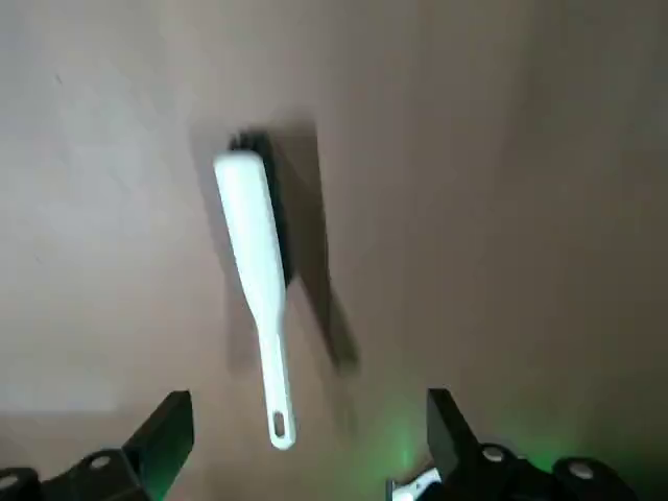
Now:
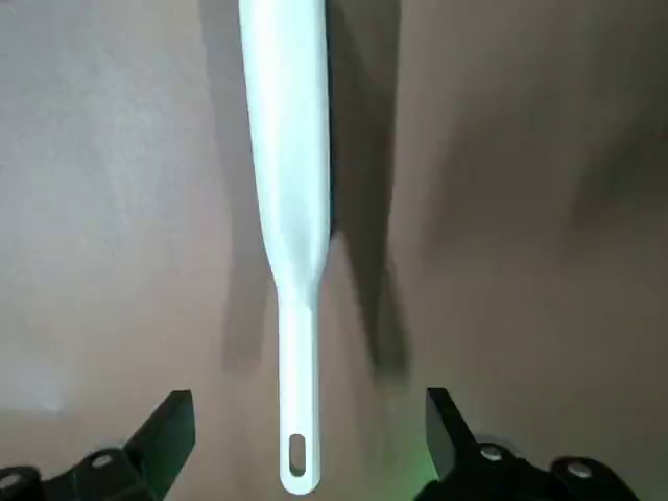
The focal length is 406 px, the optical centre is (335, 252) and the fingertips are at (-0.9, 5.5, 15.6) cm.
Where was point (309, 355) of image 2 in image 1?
[280, 363]
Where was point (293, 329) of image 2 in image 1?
[267, 348]
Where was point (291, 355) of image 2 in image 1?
[267, 364]
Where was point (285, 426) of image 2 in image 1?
[270, 407]
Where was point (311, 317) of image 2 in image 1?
[280, 340]
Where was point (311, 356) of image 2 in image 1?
[281, 363]
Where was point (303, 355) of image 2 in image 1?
[275, 363]
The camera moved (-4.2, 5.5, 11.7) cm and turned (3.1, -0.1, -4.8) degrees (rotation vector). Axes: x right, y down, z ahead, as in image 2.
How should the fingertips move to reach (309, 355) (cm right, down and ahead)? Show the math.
Match in image 1: (280, 363)
Lens distortion: small
Corrected for the turn = (280, 363) rotated by (-3.1, 0.1, 4.8) degrees = (270, 382)
Disparity in x = 270 − 309 = -39 px
Pixels from centre = 270 − 335 = -65 px
Depth = (focal length × move right − pixels from centre × move ahead) / disparity = (406 × (-4.2) − (-65) × 11.7) / (-39) = (-1705.2 − (-760.5)) / (-39) = -944.7 / (-39) = 24.2 cm
Right of the camera = (x − centre x) × depth / focal length = (309 − 335) × 24.2 / 406 = -1.5 cm
Down from the camera = (y − centre y) × depth / focal length = (355 − 252) × 24.2 / 406 = 6.1 cm
Offset = (right, down, depth) − fingertips = (-1.5, 6.1, 24.2) − (-0.9, 5.5, 15.6) = (-0.6, 0.6, 8.6) cm
Would the fingertips close on that exact spot? no
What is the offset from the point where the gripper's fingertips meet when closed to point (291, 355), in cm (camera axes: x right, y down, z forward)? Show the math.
Match in image 1: (267, 364)
Lens distortion: small
Corrected for the turn = (267, 364) rotated by (-3.1, 0.1, 4.8) degrees = (256, 382)
Disparity in x = 256 − 291 = -35 px
Pixels from centre = 256 − 335 = -79 px
Depth = (focal length × move right − pixels from centre × move ahead) / disparity = (406 × (-4.2) − (-79) × 11.7) / (-35) = (-1705.2 − (-924.3)) / (-35) = -780.9 / (-35) = 22.3 cm
Right of the camera = (x − centre x) × depth / focal length = (291 − 335) × 22.3 / 406 = -2.4 cm
Down from the camera = (y − centre y) × depth / focal length = (355 − 252) × 22.3 / 406 = 5.7 cm
Offset = (right, down, depth) − fingertips = (-2.4, 5.7, 22.3) − (-0.9, 5.5, 15.6) = (-1.5, 0.2, 6.7) cm
Would the fingertips close on that exact spot? no
